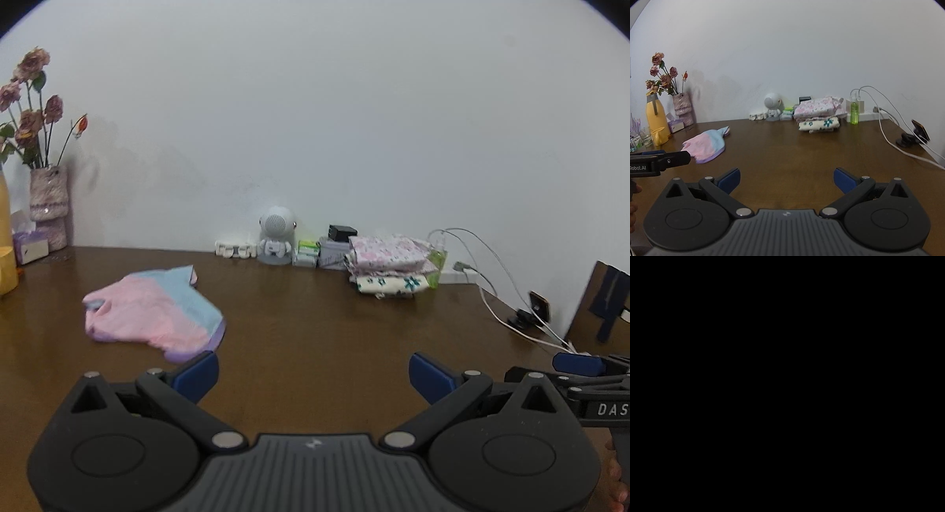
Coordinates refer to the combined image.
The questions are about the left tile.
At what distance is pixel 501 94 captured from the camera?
0.63m

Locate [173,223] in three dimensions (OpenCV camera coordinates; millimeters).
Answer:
(-370, -161, 688)

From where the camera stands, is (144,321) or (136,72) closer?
(144,321)

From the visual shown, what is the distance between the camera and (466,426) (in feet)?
0.20

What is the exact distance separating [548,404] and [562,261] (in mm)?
1217

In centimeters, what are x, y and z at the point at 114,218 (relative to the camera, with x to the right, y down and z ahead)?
(-55.7, -18.3, 65.8)

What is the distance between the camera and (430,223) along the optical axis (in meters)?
0.76

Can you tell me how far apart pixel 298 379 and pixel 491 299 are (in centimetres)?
55.9

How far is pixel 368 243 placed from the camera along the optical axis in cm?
57.7

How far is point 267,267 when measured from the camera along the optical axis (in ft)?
2.12

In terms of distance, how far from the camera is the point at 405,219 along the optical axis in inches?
29.47

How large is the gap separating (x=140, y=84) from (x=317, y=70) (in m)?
0.47

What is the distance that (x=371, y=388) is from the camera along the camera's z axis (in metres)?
0.31

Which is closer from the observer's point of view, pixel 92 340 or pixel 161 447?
pixel 161 447

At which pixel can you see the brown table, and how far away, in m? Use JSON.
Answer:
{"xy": [315, 315], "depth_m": 0.457}

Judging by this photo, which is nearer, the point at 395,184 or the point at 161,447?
the point at 161,447

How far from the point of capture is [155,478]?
44mm

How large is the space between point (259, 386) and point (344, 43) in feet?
2.58
